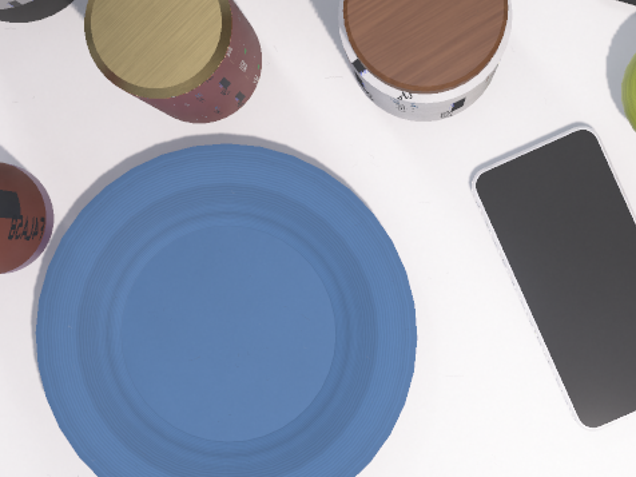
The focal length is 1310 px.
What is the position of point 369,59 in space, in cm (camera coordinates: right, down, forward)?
(2.3, -7.9, 58.0)

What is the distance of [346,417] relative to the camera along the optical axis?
2.234ft

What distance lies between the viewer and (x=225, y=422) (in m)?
0.693

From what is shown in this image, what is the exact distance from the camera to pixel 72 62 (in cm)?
70.5

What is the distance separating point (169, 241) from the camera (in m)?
0.695

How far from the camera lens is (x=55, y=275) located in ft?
2.259

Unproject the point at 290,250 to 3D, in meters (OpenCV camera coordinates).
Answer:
(-0.014, 0.006, 0.691)

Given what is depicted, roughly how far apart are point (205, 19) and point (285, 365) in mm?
201

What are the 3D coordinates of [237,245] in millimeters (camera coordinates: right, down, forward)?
(-43, 4, 693)

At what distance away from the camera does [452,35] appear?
1.894 ft

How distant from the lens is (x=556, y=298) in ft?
2.219

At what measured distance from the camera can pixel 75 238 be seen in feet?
2.257

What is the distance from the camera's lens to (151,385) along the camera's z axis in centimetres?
69.6
